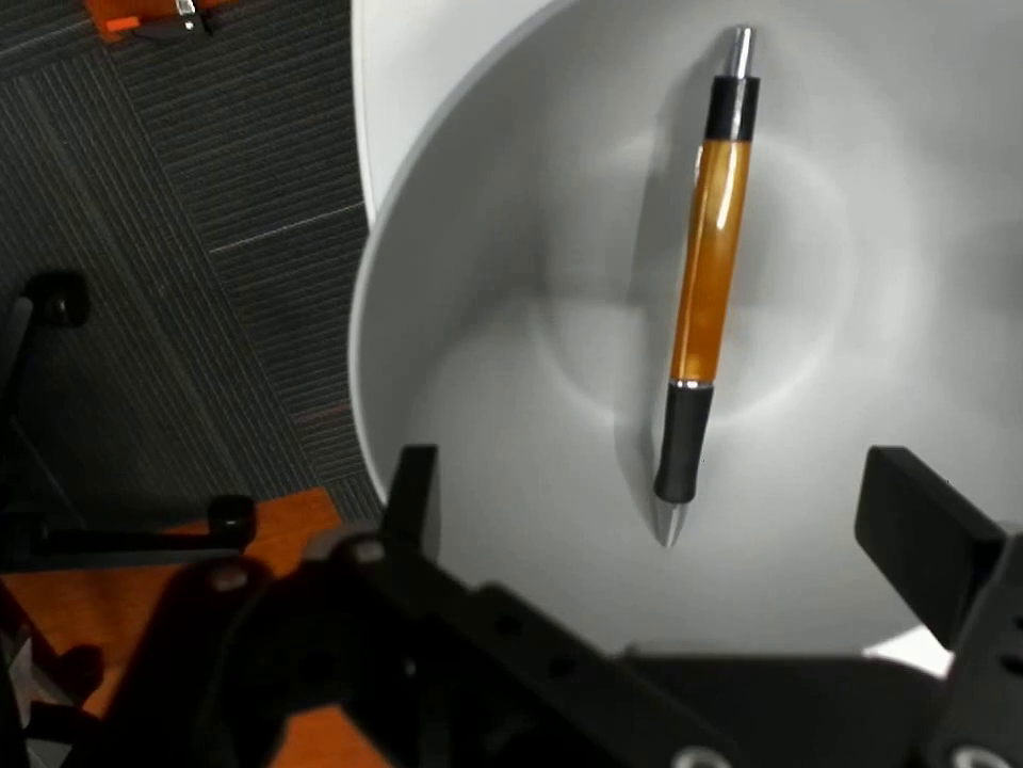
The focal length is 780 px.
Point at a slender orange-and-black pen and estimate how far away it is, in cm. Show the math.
Location: (714, 262)
Edges: (683, 265), (733, 271)
Size in the image = √((733 − 683)² + (271 − 265)²) = 50 px
Actual size ≈ 1.3 cm
Distance from the camera = focal length × actual size ÷ size in the image = 780 × 1.3 ÷ 50 = 20.3 cm
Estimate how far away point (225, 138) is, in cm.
91.8
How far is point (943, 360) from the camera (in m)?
0.212
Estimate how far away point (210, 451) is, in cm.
111.8
